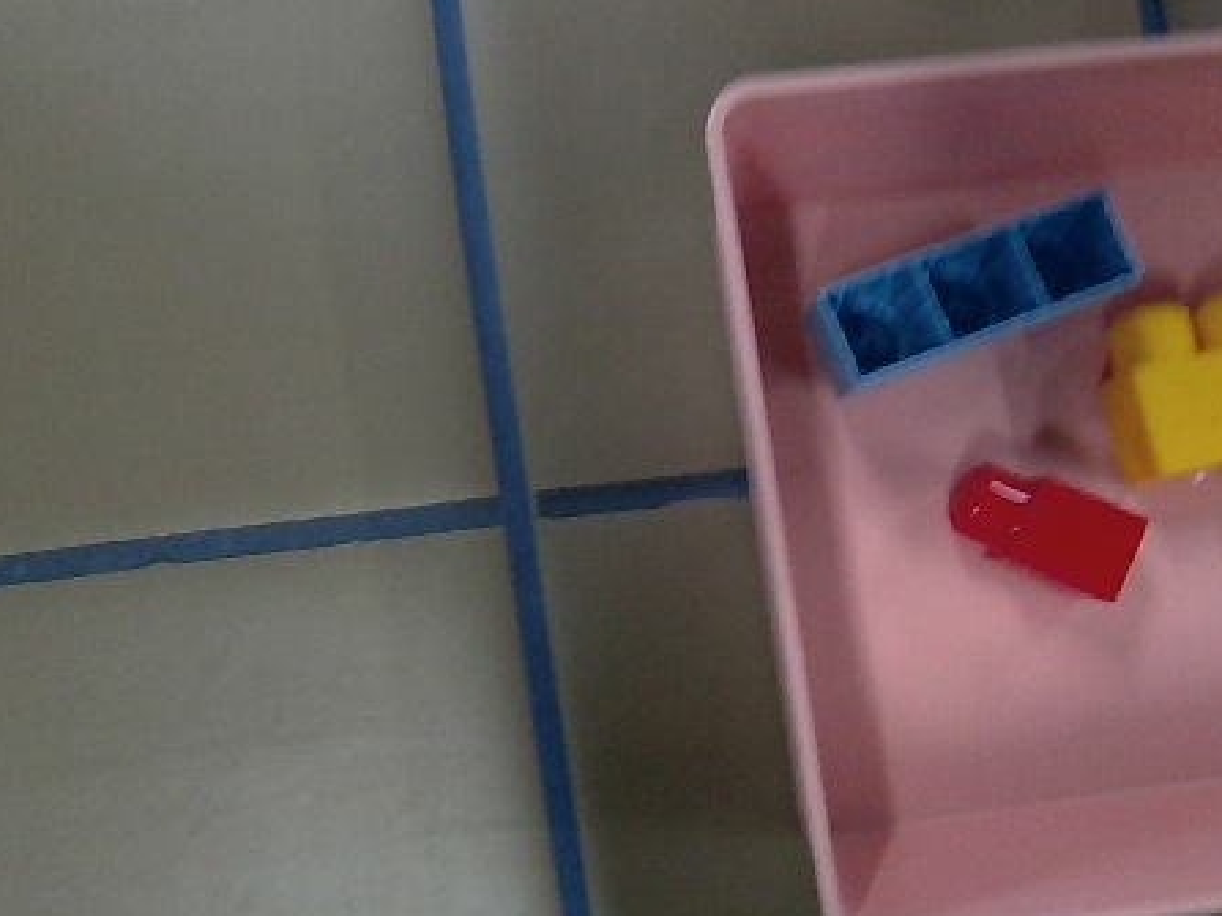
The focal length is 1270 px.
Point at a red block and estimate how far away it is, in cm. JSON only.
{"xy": [1048, 526], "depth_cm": 41.2}
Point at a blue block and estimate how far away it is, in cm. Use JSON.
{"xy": [919, 307], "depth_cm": 40.2}
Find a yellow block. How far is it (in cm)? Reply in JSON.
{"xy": [1212, 389], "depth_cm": 41.3}
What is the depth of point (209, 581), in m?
0.429
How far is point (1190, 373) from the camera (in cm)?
41.3
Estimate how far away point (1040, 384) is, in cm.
44.5
